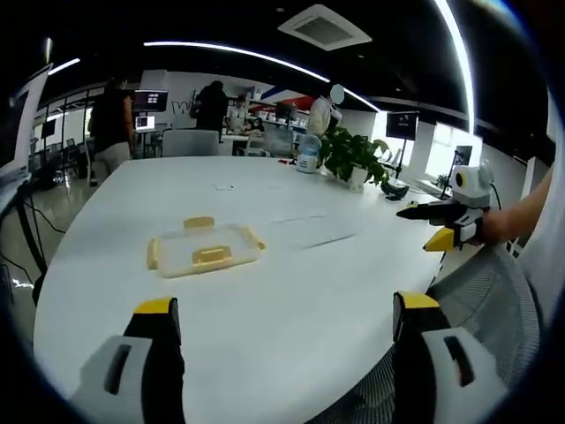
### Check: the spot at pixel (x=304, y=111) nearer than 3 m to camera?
No

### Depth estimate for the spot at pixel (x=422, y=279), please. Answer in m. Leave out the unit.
0.299

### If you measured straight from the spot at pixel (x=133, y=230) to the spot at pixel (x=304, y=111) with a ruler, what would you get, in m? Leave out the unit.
5.978

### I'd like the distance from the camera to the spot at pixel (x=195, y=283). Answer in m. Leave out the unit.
0.228

